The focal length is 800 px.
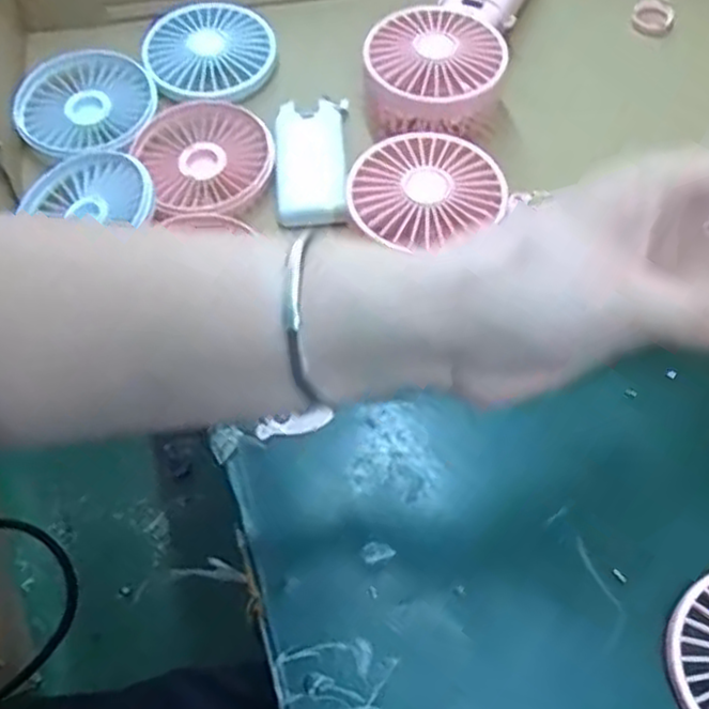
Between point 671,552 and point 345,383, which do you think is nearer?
point 345,383

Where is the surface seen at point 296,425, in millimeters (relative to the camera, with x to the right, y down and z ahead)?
(-30, 37, 418)

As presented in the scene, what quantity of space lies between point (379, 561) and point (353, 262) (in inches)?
6.74

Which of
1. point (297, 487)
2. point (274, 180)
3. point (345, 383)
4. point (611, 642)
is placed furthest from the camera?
point (274, 180)

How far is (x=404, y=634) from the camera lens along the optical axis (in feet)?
1.19

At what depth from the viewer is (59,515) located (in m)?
1.14

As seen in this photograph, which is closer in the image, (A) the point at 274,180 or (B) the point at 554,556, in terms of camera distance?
(B) the point at 554,556

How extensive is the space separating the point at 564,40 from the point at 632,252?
36.2cm

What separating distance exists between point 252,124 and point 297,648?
314mm

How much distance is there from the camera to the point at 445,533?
385 mm

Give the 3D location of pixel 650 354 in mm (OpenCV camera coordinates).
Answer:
(160, 0, 430)

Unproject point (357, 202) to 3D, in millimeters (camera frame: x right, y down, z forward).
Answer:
(2, -83, 441)

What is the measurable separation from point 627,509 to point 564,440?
0.05 metres

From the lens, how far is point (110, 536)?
1.11 meters

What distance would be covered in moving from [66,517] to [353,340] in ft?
3.25

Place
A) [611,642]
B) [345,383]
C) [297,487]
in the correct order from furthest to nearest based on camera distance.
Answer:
[297,487] > [611,642] > [345,383]

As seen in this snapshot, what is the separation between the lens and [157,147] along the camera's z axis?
1.685 feet

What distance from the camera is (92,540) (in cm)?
111.7

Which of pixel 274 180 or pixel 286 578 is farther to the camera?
pixel 274 180

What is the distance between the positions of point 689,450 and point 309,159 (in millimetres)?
275

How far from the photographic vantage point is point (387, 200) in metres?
0.44

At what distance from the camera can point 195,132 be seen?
1.656ft

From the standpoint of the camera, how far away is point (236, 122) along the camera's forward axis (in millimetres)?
505
